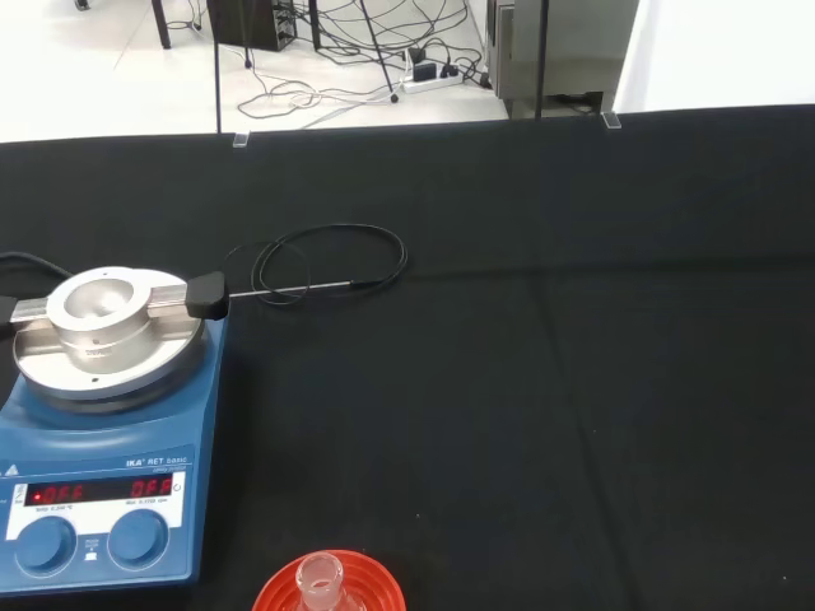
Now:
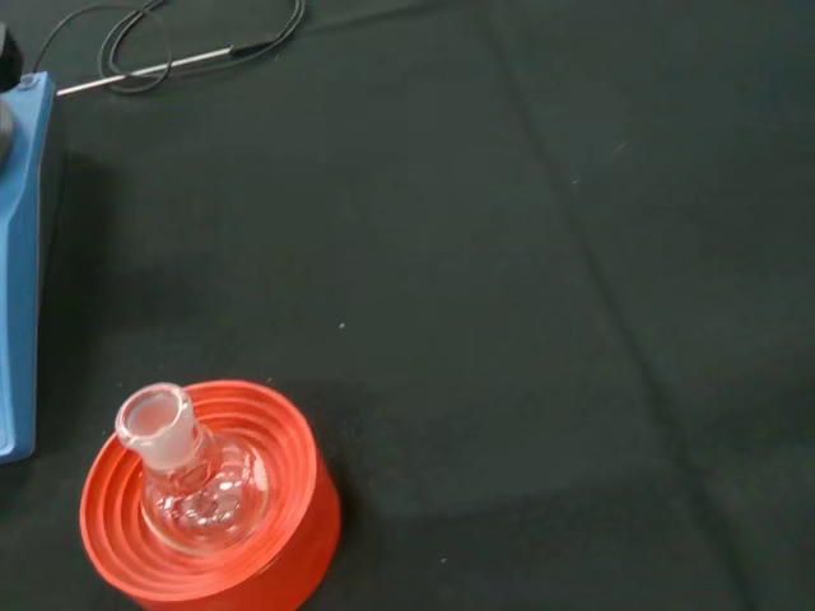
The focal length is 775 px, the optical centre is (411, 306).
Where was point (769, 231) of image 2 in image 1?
[730, 495]
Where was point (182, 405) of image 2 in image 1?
[338, 571]
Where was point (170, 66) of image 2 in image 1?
[307, 291]
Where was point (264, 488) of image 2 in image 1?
out of view
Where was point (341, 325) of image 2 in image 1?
[418, 516]
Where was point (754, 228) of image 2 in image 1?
[720, 491]
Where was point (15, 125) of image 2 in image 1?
[209, 337]
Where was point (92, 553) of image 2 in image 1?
out of view
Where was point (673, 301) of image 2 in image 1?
[657, 537]
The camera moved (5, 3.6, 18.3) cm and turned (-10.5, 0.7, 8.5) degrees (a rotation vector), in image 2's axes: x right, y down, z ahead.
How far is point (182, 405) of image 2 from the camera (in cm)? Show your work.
Same point in image 1: (338, 571)
Lens distortion: small
Without the rotation = (338, 571) rotated by (10.5, -0.7, -8.5) degrees = (360, 429)
Disparity in x = 360 − 182 = 178 px
Pixels from centre = 360 − 411 = -51 px
Depth = (focal length × move right − pixels from centre × move ahead) ÷ disparity = (775 × 5 − (-51) × 18.3) ÷ 178 = (3875 − (-933.3)) ÷ 178 = 4808.3 ÷ 178 = 27.0 cm
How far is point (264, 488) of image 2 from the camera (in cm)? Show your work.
Same point in image 1: out of view, so can't triangulate
Depth by eye ≈ 31.4 cm
